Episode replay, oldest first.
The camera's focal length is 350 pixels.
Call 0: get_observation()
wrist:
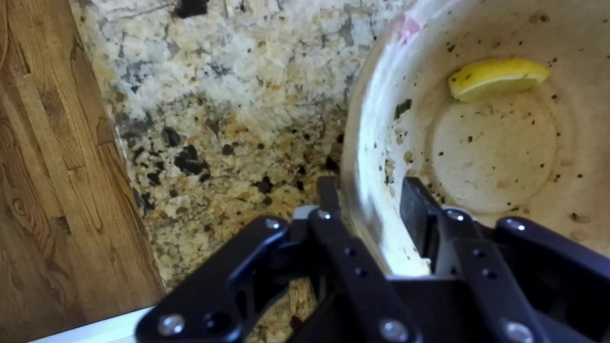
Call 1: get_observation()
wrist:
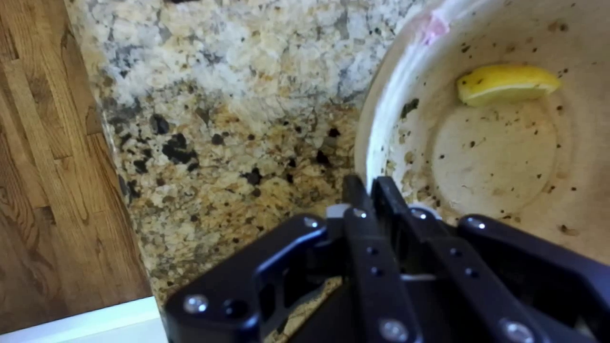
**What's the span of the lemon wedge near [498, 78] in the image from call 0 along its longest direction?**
About 56 mm

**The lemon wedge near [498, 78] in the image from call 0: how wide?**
About 22 mm

